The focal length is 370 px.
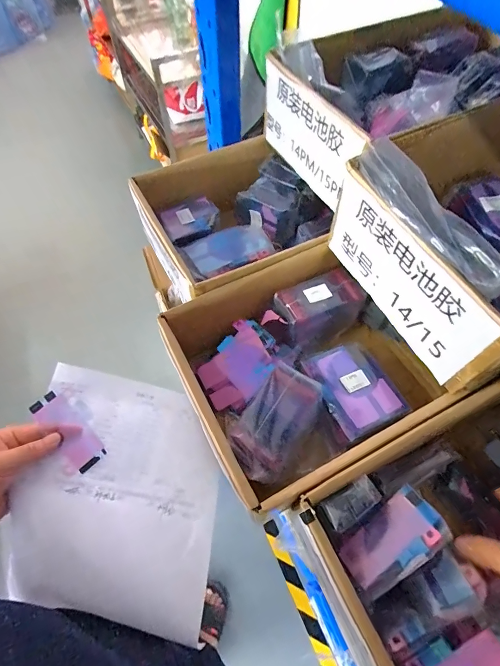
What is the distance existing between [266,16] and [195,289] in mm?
953

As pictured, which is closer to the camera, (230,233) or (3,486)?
(3,486)

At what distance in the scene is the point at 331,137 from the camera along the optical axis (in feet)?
1.314

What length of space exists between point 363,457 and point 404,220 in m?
0.203

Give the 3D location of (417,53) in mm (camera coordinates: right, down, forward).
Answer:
(228, -381, 499)

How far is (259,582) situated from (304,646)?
213 mm

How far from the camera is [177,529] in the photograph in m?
0.380

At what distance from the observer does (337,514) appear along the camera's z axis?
0.985ft

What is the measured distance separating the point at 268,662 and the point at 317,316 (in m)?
1.254

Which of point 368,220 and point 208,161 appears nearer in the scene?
point 368,220

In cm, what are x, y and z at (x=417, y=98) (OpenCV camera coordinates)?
(19.2, -26.9, 41.9)

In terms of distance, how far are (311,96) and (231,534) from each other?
52.46 inches

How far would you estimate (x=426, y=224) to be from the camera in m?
0.291

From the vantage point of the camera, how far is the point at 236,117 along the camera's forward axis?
1.845 feet

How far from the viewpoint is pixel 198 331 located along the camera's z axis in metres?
0.433

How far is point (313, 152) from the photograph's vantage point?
0.442 metres

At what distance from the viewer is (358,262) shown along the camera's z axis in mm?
395

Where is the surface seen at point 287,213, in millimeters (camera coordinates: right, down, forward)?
(55, -176, 539)

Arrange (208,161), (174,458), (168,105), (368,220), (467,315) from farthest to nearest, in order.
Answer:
(168,105)
(208,161)
(174,458)
(368,220)
(467,315)

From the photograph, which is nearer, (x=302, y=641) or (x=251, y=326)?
(x=251, y=326)

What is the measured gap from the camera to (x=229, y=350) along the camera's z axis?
45.3 cm

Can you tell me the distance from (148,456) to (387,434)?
0.259 meters

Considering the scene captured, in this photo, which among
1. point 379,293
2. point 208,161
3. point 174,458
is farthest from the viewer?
point 208,161
